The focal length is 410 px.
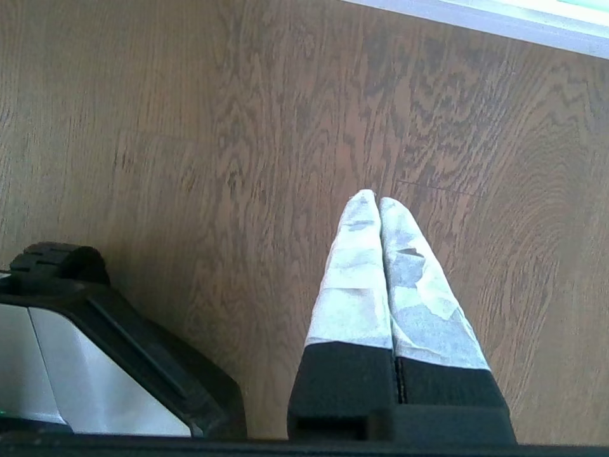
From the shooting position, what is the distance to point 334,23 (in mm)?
547

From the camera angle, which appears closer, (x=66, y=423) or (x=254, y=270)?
(x=66, y=423)

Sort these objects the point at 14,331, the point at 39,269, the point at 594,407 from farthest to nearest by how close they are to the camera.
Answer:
the point at 594,407 → the point at 39,269 → the point at 14,331

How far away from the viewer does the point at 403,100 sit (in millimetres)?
557

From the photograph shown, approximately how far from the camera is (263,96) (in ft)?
1.857

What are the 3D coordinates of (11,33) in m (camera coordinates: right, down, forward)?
(-0.387, -0.258, 0.573)

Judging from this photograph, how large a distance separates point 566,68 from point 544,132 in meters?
0.092

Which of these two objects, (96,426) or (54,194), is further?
(54,194)

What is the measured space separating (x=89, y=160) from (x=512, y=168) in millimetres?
597

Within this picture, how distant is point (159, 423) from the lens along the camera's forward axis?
14.71 inches

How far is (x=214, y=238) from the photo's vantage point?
59.7 centimetres

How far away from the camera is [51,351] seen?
355 millimetres

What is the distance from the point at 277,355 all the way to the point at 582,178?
52.1cm

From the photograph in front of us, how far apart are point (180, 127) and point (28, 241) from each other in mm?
274

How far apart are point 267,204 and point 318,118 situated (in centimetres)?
13.9

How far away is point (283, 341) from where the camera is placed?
614 millimetres

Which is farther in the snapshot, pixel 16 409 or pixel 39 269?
pixel 39 269

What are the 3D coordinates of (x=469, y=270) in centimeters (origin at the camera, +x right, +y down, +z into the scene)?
(24.6, 6.2, 59.0)

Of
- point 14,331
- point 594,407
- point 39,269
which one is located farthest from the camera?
point 594,407

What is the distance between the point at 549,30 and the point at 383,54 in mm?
216

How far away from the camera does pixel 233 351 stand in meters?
0.619

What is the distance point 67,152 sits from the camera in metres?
0.590

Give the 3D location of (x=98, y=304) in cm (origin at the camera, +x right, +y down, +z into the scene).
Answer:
(-18.4, 6.9, 38.2)
